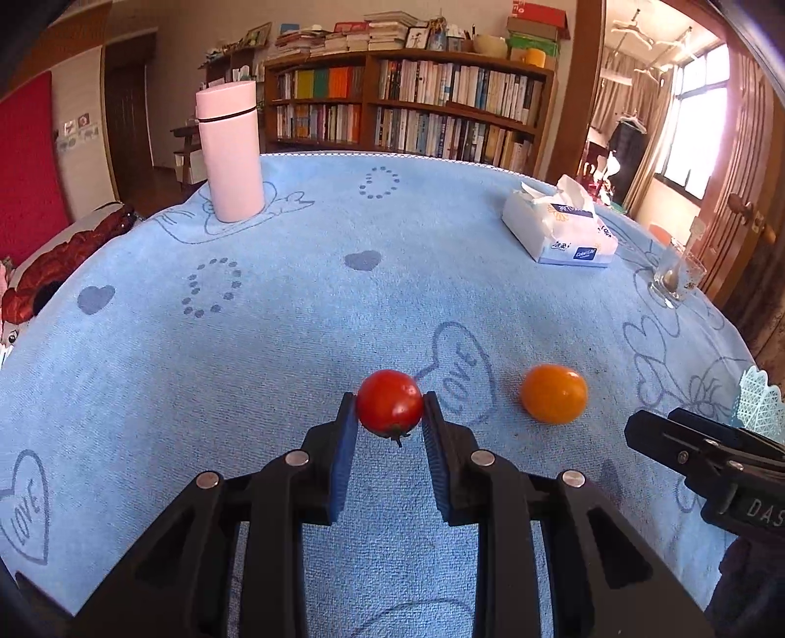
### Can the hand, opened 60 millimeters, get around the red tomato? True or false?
True.

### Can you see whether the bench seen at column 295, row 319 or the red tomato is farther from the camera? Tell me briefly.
The bench is the more distant one.

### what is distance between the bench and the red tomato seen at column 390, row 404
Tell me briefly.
Estimated: 113 millimeters.

